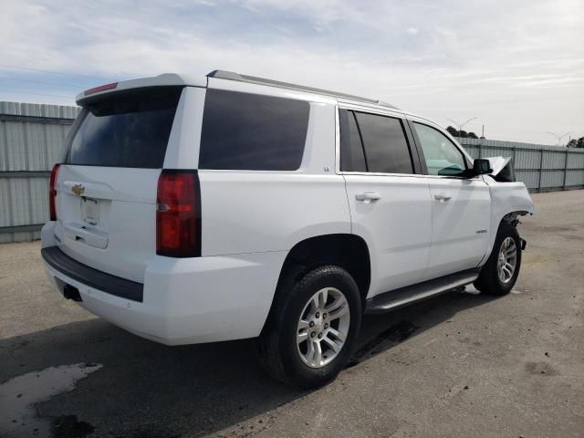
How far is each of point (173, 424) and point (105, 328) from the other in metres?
1.82

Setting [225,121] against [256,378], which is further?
[256,378]

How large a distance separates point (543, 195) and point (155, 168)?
2376 cm

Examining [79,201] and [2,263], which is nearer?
[79,201]

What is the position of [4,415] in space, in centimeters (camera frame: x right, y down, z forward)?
(-174, 119, 288)

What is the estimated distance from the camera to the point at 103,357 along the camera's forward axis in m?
3.75

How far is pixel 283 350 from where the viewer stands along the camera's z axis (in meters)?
2.98

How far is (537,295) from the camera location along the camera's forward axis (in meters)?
5.57

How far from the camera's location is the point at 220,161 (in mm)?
2703

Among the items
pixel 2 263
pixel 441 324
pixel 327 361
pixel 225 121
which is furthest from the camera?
pixel 2 263

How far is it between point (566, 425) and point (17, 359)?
3.85m

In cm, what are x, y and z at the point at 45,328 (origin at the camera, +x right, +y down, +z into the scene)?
(-224, 99, 435)

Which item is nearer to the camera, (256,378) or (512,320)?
(256,378)

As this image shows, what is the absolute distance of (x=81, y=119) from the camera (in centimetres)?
362

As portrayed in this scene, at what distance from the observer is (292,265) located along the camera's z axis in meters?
3.11

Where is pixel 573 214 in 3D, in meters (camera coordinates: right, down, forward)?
(8.20, -0.12, 13.93)

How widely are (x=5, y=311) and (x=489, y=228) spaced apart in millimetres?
4971

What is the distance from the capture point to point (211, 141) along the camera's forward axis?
2.70 m

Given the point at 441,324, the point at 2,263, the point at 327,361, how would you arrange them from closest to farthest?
the point at 327,361 → the point at 441,324 → the point at 2,263

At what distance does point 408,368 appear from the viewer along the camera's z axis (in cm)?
361

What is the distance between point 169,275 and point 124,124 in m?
1.15

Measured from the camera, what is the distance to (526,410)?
303 cm

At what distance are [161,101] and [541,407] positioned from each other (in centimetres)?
305
